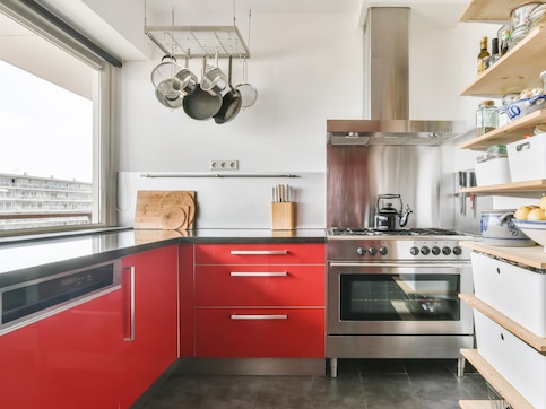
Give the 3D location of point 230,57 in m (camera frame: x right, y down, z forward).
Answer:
(-0.32, -1.13, 2.92)

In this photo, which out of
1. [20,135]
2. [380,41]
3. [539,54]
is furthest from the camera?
[380,41]

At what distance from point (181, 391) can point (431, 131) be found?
223cm

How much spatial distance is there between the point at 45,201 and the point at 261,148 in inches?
58.6

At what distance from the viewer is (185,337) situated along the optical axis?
2345 mm

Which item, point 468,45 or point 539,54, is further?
point 468,45

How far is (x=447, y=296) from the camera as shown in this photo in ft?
7.45

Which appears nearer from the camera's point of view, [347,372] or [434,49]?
[347,372]

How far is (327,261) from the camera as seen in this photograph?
7.52 feet

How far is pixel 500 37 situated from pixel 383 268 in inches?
53.6

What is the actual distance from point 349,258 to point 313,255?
0.22m

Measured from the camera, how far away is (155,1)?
2.88 meters

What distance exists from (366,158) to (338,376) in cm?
158

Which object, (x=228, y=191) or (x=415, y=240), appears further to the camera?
(x=228, y=191)

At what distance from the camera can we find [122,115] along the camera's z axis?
311 cm

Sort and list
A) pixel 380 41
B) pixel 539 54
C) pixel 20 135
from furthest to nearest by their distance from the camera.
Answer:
1. pixel 380 41
2. pixel 20 135
3. pixel 539 54

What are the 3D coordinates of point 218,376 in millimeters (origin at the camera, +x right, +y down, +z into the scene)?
(-335, 1081, 2354)

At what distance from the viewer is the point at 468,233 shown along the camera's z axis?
2.44 m

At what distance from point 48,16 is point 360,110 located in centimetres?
211

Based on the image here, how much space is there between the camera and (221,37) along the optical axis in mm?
2682

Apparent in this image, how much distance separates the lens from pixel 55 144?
8.07ft

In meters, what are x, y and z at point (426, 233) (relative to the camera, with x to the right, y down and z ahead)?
(1.02, 0.19, 2.40)

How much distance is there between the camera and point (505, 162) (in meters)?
1.28
